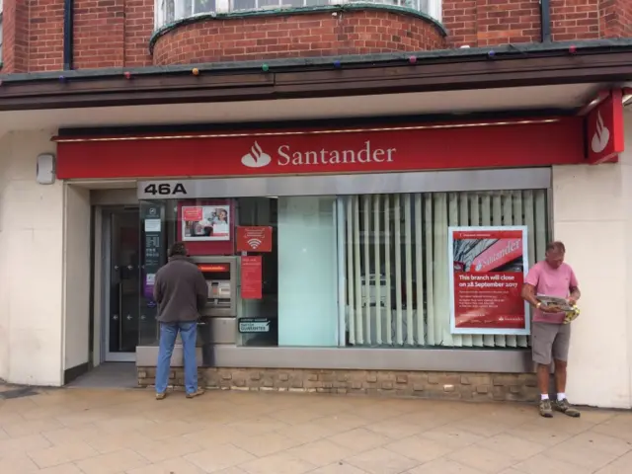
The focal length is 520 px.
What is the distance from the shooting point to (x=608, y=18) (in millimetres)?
5625

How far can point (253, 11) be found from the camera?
584 cm

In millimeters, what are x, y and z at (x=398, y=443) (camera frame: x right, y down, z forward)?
(708, 1777, 4504)

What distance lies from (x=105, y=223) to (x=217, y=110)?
293 cm

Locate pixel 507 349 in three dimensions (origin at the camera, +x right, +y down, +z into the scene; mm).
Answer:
(2112, 1239, 5797)

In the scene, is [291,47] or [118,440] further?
[291,47]

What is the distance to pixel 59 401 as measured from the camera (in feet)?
19.0

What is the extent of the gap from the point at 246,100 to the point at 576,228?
3.70 meters

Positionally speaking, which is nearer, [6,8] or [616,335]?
[616,335]

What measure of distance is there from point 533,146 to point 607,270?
1510 mm

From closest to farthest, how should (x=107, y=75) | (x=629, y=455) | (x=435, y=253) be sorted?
(x=629, y=455) < (x=107, y=75) < (x=435, y=253)

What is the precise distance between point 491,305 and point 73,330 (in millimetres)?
5106

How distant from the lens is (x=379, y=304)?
6.12 metres

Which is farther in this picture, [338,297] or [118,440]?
[338,297]

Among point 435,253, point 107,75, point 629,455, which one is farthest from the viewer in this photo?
point 435,253

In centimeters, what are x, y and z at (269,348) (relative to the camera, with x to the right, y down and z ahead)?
(-55, 129, 610)

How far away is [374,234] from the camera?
616 centimetres

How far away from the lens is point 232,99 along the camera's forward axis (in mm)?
5102

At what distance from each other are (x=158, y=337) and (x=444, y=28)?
5.02 metres

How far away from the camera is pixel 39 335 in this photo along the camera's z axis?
21.0 feet

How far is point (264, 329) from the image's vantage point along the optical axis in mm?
6289

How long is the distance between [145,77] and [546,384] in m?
4.97

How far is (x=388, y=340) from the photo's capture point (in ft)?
19.9
